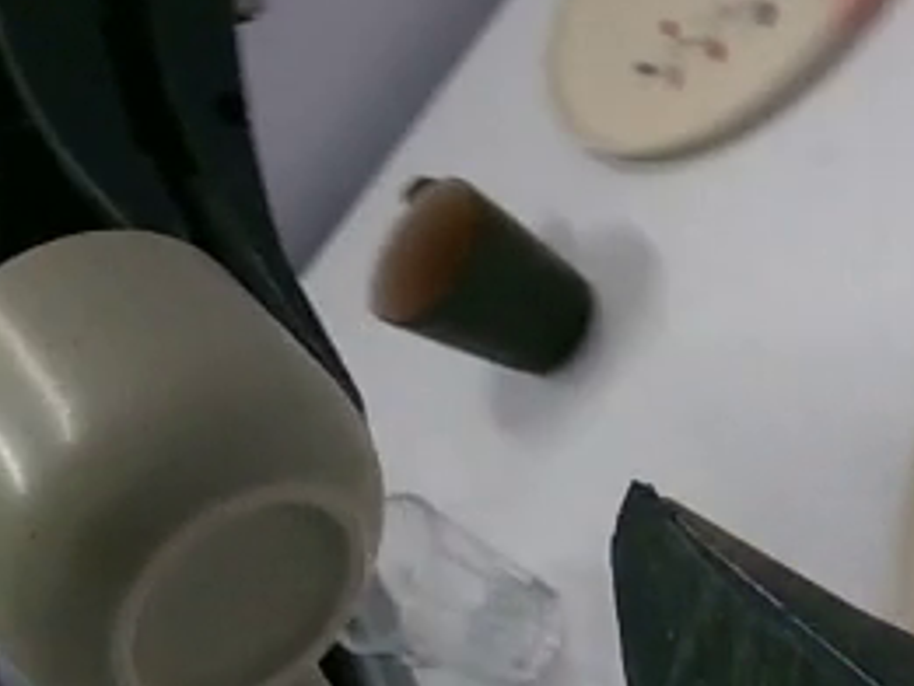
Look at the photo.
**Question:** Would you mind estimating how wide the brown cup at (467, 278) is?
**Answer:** Looks like 0.058 m.

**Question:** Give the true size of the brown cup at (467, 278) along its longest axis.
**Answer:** I'd put the brown cup at (467, 278) at 0.091 m.

